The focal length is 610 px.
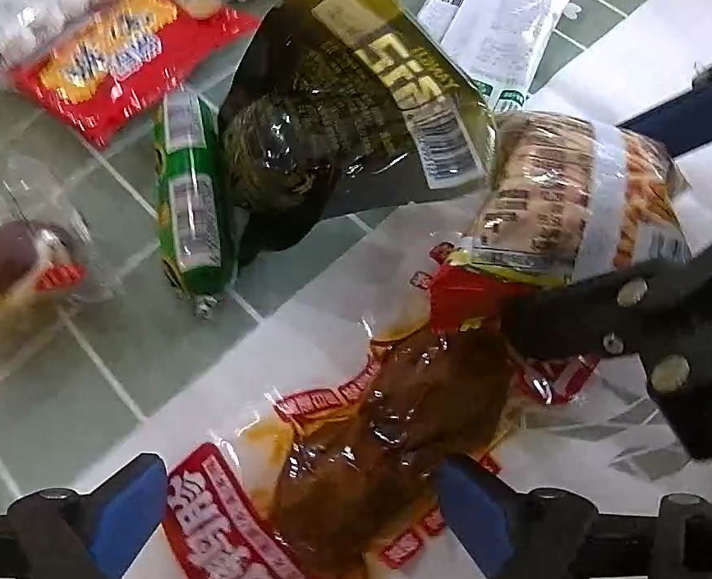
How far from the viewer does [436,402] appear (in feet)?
0.514

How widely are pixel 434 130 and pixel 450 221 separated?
5.0 cm

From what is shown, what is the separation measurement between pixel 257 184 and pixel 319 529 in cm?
9.9

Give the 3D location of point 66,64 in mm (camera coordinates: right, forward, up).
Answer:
(-113, 214, 92)

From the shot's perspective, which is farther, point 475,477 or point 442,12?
point 442,12

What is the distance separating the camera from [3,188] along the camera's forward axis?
215mm

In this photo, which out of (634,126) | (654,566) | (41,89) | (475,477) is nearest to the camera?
(654,566)

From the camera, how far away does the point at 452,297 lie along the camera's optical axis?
0.499 feet

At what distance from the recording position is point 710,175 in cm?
21.8

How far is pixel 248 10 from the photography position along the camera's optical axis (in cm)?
25.9

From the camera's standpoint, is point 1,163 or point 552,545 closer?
point 552,545

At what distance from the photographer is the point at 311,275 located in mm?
195

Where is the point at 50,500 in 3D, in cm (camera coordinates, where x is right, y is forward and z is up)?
(-5.1, 8.9, -3.5)

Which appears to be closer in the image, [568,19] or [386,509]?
[386,509]

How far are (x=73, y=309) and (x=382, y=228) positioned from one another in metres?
0.107

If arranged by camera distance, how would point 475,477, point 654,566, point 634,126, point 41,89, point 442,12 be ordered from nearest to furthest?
1. point 654,566
2. point 475,477
3. point 634,126
4. point 41,89
5. point 442,12

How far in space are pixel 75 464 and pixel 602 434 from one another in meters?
0.159

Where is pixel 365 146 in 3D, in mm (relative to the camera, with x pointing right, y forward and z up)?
(3, 165, 39)

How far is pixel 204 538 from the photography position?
14.4 cm

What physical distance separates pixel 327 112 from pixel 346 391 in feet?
0.256

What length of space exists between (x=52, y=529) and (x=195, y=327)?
11.0cm

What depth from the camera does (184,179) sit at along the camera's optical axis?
0.609ft

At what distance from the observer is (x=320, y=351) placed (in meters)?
0.183
